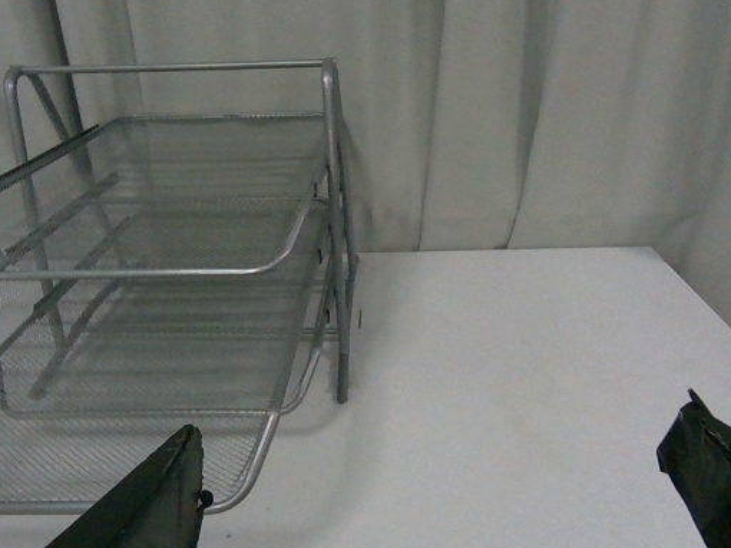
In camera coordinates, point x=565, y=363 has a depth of 53.6cm.
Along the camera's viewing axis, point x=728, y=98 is 62.6cm out.
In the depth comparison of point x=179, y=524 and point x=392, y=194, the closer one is point x=179, y=524.
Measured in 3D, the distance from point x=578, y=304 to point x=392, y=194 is 25.3cm.
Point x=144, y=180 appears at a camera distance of 66.6cm.
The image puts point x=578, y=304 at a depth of 62.1cm.
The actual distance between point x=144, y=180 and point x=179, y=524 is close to 64.0cm.
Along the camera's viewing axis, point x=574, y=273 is 68.0cm out.
